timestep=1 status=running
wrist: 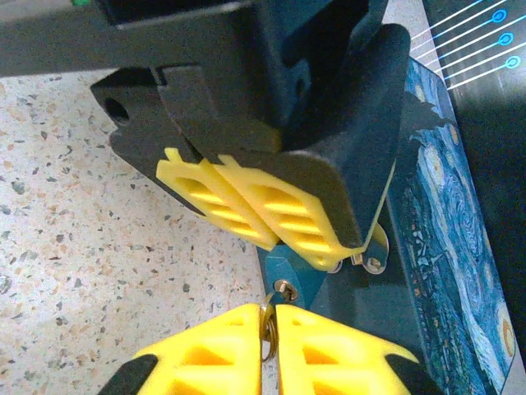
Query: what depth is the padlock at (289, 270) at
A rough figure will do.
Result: roughly 0.10 metres
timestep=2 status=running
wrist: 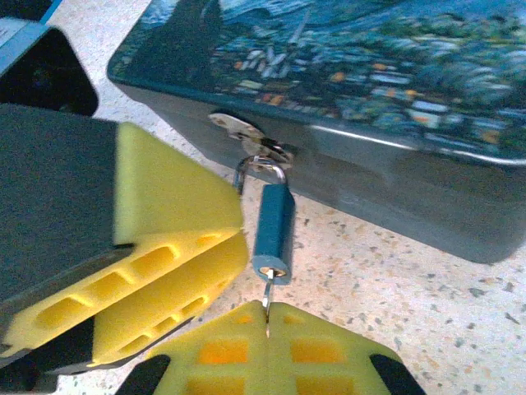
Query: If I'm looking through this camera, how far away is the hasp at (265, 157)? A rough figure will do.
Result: roughly 0.11 metres
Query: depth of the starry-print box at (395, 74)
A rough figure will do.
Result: roughly 0.08 metres
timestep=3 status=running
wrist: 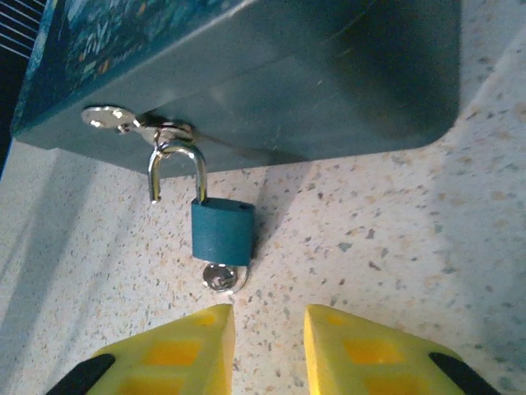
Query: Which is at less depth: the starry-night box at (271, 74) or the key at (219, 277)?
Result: the starry-night box
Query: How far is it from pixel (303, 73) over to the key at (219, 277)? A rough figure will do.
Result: roughly 0.09 metres
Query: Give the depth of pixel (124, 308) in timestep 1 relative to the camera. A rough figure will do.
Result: roughly 0.12 metres
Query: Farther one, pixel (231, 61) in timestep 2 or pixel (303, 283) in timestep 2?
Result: pixel (303, 283) in timestep 2
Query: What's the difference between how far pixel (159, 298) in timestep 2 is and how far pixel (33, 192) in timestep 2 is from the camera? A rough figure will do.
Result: roughly 0.04 metres
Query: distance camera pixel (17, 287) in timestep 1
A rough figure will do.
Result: roughly 0.10 metres
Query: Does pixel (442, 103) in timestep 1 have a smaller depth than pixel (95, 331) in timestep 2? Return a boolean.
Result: false
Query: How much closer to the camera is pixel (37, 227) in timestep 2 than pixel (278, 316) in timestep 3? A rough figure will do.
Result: 0.05 metres
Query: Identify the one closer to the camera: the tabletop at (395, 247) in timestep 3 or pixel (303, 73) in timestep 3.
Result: pixel (303, 73) in timestep 3
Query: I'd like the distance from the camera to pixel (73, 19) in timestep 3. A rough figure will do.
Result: roughly 0.12 metres
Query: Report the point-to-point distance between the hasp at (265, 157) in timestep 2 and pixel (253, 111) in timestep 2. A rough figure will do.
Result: roughly 0.02 metres
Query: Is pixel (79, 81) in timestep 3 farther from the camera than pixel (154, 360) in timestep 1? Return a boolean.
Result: true
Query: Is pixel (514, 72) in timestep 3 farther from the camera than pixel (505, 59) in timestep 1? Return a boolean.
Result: false
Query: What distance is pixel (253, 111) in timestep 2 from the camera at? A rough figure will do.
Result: roughly 0.09 metres
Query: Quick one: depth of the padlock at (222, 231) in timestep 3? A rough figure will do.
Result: roughly 0.12 metres
